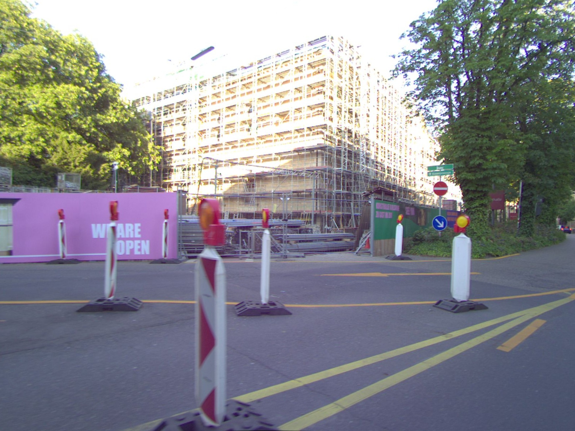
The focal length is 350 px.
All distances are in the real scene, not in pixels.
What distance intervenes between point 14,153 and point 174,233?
24.9 m

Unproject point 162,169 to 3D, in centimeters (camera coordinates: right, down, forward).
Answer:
(-1792, -635, 4998)

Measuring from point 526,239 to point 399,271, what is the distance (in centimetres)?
1482

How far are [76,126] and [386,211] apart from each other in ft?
114

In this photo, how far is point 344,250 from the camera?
46.7 feet

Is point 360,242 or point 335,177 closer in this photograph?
point 360,242

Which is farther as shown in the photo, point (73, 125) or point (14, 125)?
point (73, 125)

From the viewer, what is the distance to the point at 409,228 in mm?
17287

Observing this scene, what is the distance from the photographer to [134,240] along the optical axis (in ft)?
34.4

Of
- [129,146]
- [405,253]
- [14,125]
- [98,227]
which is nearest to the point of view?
[98,227]

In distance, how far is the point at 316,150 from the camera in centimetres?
3584

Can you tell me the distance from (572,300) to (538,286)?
129 cm

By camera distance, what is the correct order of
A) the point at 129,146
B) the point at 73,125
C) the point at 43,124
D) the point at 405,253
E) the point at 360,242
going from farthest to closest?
the point at 129,146
the point at 73,125
the point at 43,124
the point at 360,242
the point at 405,253

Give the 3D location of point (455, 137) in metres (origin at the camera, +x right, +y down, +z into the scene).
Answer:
(7.11, -3.20, 15.48)

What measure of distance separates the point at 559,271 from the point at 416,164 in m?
51.8

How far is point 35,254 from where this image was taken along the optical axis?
9.96 m

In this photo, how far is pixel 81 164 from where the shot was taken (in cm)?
3170

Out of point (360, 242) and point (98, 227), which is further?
point (360, 242)

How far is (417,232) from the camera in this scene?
15.6 m

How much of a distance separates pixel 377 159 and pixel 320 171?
9.64 meters

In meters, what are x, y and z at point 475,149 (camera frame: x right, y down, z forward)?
(7.68, -2.57, 14.95)

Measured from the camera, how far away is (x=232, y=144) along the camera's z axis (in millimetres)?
43047

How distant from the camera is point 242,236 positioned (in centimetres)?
1264
